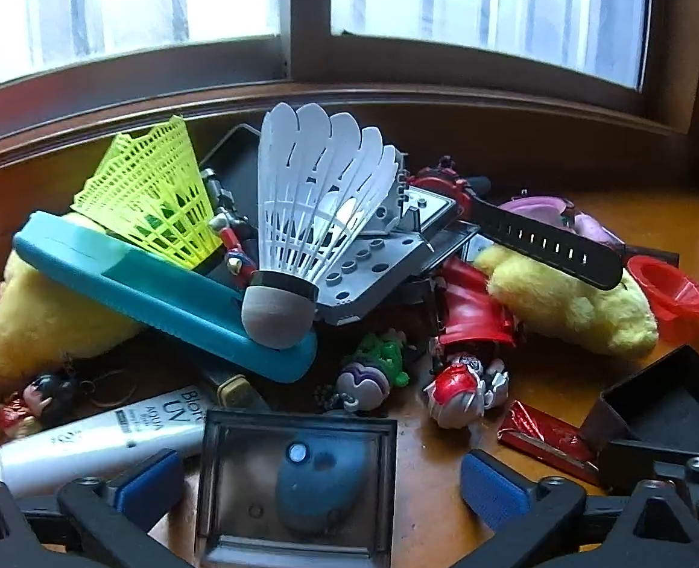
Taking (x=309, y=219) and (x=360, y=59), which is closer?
(x=309, y=219)

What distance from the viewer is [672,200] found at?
0.529 metres

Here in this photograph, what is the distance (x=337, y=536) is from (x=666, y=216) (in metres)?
0.556

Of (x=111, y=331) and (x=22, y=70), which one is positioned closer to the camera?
(x=111, y=331)

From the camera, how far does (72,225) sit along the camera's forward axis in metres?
0.174

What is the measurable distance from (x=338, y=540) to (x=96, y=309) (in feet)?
0.439

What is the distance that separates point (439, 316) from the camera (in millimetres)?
205

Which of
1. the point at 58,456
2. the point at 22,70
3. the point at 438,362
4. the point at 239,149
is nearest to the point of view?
the point at 58,456

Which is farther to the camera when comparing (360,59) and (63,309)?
(360,59)

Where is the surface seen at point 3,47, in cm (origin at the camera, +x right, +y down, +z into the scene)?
(-37.0, -28.3, 33.8)

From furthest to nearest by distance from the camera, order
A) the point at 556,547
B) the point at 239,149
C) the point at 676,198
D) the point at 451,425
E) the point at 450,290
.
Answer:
the point at 676,198 > the point at 239,149 > the point at 450,290 > the point at 451,425 > the point at 556,547

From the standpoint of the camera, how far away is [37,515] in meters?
0.067

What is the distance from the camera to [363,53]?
0.417 meters

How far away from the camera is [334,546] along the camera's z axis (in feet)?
0.334

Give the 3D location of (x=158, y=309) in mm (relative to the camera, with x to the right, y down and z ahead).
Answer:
(-71, 8, 157)

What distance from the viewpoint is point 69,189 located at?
251 millimetres

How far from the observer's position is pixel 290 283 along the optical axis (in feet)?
0.504

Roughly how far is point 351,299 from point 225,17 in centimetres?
45.9

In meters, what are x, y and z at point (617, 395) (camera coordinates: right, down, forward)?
(0.109, 0.041, 0.155)

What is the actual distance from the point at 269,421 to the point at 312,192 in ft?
0.266

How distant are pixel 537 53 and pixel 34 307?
851 mm

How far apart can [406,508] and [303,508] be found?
0.047m

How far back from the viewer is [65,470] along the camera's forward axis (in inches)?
4.86
